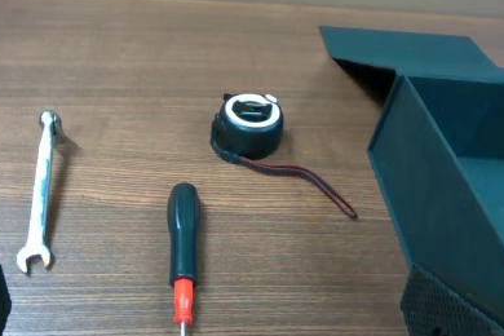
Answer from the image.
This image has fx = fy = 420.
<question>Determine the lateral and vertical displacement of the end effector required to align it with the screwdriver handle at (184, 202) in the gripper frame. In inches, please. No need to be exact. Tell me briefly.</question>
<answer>Move 1 inch to the left and 4 inches down.</answer>
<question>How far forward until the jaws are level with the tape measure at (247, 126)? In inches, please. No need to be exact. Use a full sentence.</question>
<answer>Along where the gripper points, the separation between its tips and the tape measure at (247, 126) is 9 inches.</answer>
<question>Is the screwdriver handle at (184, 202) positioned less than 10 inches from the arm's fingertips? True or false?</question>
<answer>True</answer>
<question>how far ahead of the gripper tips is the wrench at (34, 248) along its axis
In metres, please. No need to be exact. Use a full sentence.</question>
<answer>In the gripper's forward direction, the gap from the tips to the wrench at (34, 248) measures 0.13 metres.</answer>
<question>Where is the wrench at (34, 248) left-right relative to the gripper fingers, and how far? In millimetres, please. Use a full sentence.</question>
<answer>To line the gripper up with the wrench at (34, 248), it needs to move 109 millimetres to the left.</answer>
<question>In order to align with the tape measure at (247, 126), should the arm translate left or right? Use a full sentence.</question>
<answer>Relative to the gripper, the tape measure at (247, 126) is on the right.</answer>
